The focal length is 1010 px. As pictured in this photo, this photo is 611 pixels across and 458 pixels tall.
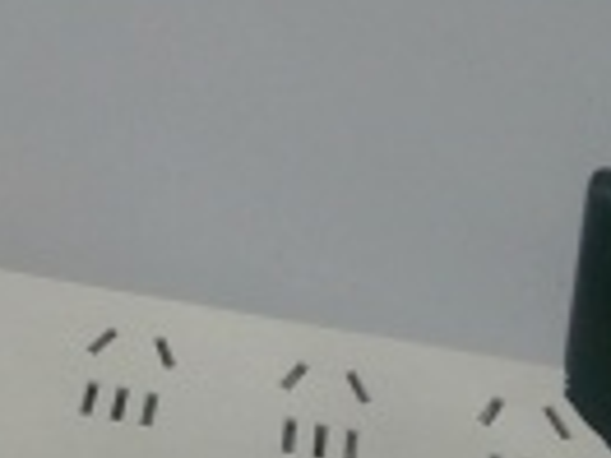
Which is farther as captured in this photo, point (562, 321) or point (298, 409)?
point (562, 321)

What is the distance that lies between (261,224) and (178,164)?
0.104ft

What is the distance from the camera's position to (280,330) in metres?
0.223

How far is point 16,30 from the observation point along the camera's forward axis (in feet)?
1.049

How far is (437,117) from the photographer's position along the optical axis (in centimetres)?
32.2

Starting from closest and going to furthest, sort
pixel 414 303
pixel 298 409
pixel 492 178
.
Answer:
pixel 298 409, pixel 414 303, pixel 492 178

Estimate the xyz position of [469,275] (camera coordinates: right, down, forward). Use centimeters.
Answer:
(4.3, 1.2, 28.4)

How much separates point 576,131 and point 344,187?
8.0cm

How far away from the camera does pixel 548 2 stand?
1.216ft

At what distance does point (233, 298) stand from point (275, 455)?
0.225 feet

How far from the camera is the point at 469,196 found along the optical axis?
0.994 feet

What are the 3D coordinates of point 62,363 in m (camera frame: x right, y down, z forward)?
(-0.051, 0.028, 0.209)

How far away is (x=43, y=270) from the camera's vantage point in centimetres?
26.1

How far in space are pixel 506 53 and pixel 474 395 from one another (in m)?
0.162

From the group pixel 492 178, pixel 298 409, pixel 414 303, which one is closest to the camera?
pixel 298 409

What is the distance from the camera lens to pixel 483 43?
350 millimetres

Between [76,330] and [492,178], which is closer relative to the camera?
[76,330]

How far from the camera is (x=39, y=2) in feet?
1.085

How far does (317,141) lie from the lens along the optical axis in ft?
1.012

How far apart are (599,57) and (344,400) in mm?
191

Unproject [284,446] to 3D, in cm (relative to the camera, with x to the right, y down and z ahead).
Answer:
(-0.5, 4.3, 20.6)

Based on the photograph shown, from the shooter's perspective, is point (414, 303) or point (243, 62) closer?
point (414, 303)

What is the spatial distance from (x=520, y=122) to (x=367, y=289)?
0.088 m
